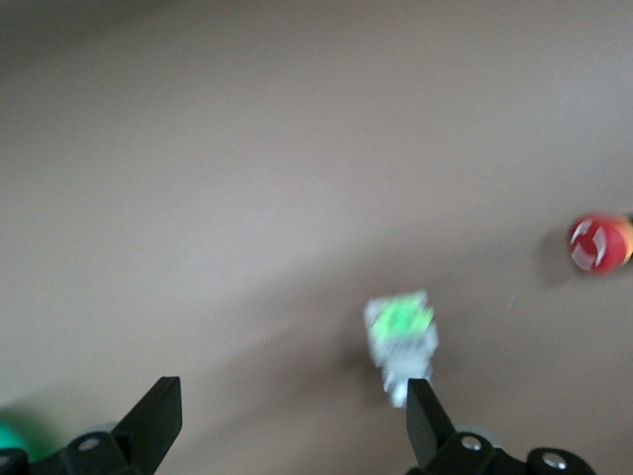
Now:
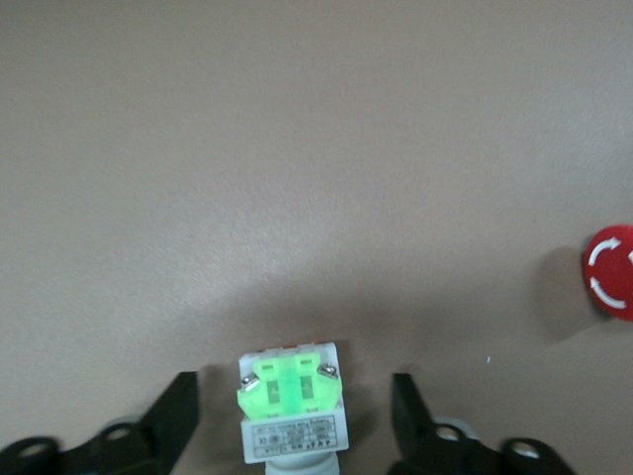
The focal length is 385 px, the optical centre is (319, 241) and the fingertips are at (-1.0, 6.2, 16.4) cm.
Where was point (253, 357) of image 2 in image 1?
[374, 305]
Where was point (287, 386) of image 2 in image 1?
[398, 319]
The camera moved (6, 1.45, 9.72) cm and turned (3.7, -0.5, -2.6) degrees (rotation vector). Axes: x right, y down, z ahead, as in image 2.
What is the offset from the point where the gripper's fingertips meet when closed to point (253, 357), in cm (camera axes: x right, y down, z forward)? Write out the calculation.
Same point in image 1: (374, 305)
Lens distortion: small
Corrected for the turn = (374, 305) rotated by (-3.7, 0.5, 2.6) degrees = (375, 334)
Disparity in x = 375 - 253 = 122 px
Pixels from centre = 375 - 319 = 56 px
Depth = (focal length * move right - pixels from centre * move ahead) / disparity = (385 * 6 - 56 * 9.72) / 122 = (2310 - 544.32) / 122 = 1765.68 / 122 = 14.5 cm
Right of the camera = (x - centre x) * depth / focal length = (253 - 319) * 14.5 / 385 = -2.5 cm
Down from the camera = (y - centre y) * depth / focal length = (357 - 241) * 14.5 / 385 = 4.4 cm
Offset = (right, down, depth) - fingertips = (-2.5, 4.4, 14.5) - (-1.0, 6.2, 16.4) = (-1.5, -1.8, -1.9) cm
Is that point where the fingertips would close? no
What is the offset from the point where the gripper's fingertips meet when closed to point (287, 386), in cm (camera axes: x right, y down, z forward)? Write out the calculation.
Same point in image 1: (398, 319)
Lens distortion: small
Corrected for the turn = (398, 319) rotated by (-3.7, 0.5, 2.6) degrees = (399, 349)
Disparity in x = 399 - 287 = 112 px
Pixels from centre = 399 - 319 = 80 px
Depth = (focal length * move right - pixels from centre * move ahead) / disparity = (385 * 6 - 80 * 9.72) / 112 = (2310 - 777.6) / 112 = 1532.4 / 112 = 13.7 cm
Right of the camera = (x - centre x) * depth / focal length = (287 - 319) * 13.7 / 385 = -1.1 cm
Down from the camera = (y - centre y) * depth / focal length = (386 - 241) * 13.7 / 385 = 5.2 cm
Offset = (right, down, depth) - fingertips = (-1.1, 5.2, 13.7) - (-1.0, 6.2, 16.4) = (-0.1, -1.0, -2.7) cm
Is that point where the fingertips would close? maybe
